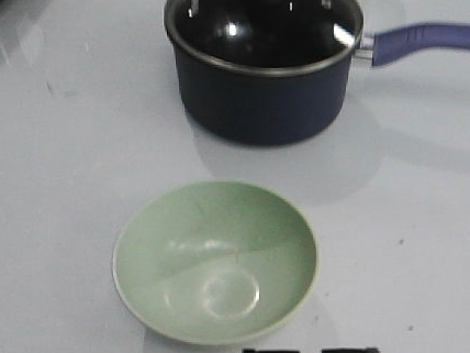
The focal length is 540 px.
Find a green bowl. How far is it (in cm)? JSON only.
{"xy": [214, 262], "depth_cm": 42.4}
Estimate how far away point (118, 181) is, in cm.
46.0
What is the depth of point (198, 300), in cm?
40.3
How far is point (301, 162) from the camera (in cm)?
49.3
